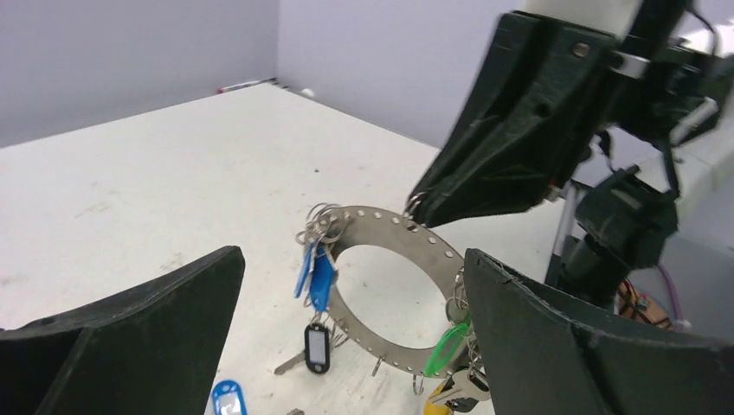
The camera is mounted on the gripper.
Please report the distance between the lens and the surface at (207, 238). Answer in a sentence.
The distance from the camera to the surface at (207, 238) comes out to 434 mm.

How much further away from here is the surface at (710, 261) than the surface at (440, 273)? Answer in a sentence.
Taking the surface at (440, 273) as the reference, the surface at (710, 261) is farther away by 378 mm.

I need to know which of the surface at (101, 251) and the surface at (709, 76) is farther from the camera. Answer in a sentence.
Comparing the surface at (709, 76) and the surface at (101, 251), the more distant object is the surface at (101, 251).

